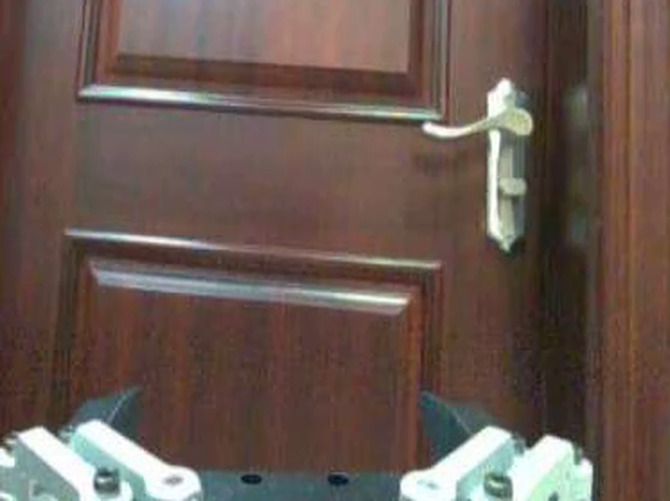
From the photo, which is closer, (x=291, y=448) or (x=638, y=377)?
(x=638, y=377)

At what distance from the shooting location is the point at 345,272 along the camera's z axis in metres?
0.68

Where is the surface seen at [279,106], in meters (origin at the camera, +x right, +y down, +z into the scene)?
(-0.067, -0.129, 0.688)

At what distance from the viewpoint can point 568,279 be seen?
0.64m

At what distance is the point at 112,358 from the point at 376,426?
0.31 metres

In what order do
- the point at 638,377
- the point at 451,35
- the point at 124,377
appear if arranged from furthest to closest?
the point at 451,35, the point at 124,377, the point at 638,377

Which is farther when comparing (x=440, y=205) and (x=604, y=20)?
(x=440, y=205)

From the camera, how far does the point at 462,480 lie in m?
0.14

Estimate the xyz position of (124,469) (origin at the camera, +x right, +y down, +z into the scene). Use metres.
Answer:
(-0.051, 0.040, 0.137)

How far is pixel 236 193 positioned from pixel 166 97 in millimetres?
123

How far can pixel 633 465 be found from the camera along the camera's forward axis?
0.57 metres

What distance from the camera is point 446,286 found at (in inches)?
27.10

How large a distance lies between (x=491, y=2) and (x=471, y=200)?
18.0 cm

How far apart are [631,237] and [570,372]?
0.379ft

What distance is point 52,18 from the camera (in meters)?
0.67

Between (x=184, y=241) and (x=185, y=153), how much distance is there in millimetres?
79

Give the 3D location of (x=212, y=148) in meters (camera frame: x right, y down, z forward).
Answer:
(-0.146, -0.092, 0.680)

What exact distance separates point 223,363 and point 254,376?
0.04 meters

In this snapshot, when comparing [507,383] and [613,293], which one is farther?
[507,383]

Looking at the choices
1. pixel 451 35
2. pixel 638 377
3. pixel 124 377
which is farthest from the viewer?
pixel 451 35

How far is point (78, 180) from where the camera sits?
66.4 cm

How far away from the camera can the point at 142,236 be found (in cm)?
66.7

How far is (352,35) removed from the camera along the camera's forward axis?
2.298 ft
